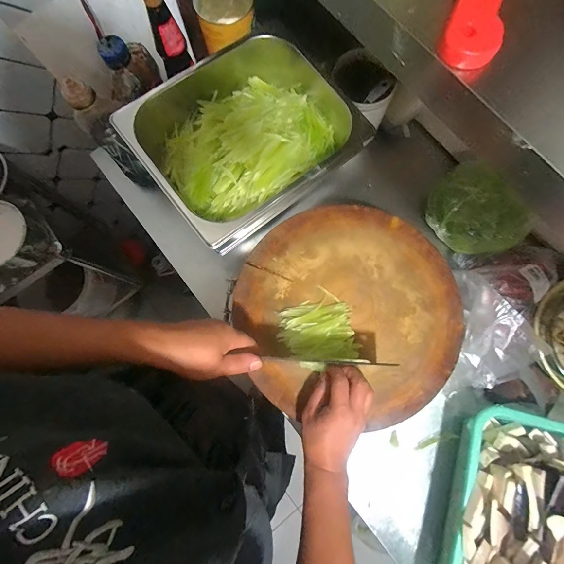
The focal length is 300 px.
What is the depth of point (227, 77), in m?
0.458
